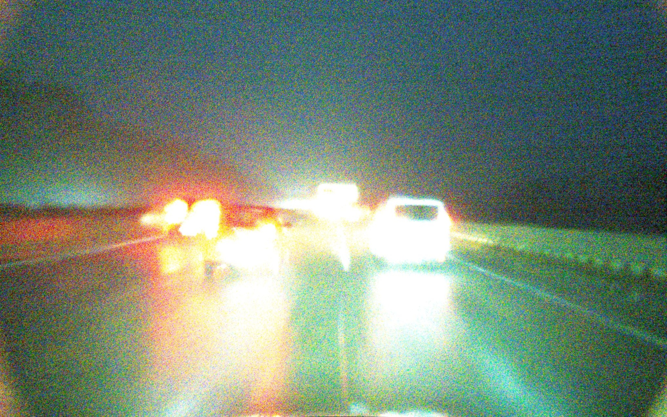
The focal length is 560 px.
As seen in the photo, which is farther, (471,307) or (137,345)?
(471,307)

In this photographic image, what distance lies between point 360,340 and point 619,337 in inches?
131

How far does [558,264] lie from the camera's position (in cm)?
1817

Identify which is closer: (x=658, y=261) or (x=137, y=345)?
(x=137, y=345)

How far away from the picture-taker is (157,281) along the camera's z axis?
10981 mm

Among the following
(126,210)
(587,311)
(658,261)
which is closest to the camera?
(587,311)

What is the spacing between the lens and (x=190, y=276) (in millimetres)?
10423

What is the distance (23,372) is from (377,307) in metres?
5.13

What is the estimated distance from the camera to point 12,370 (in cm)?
515

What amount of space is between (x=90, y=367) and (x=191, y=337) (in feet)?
4.45

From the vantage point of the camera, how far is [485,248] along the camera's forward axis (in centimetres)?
2681

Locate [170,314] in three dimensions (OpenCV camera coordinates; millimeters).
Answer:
(-2328, 1446, 7768)

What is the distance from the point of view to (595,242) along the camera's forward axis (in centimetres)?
1606

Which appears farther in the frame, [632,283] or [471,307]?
[632,283]

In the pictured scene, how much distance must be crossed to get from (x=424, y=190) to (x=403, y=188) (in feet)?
1.82

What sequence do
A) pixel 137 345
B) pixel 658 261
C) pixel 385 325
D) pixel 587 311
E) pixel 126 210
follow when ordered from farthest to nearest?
pixel 126 210 > pixel 658 261 > pixel 587 311 > pixel 385 325 > pixel 137 345

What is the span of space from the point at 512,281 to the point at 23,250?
42.5ft

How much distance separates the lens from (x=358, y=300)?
944cm

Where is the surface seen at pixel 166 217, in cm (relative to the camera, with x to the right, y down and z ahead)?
(-580, 41, 1887)

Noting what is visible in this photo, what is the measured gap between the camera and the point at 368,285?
37.4ft

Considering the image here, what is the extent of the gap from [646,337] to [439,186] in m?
6.67

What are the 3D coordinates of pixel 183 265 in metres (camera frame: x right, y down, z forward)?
(-2.91, 1.08, 10.49)

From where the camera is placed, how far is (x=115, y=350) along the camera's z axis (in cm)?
598
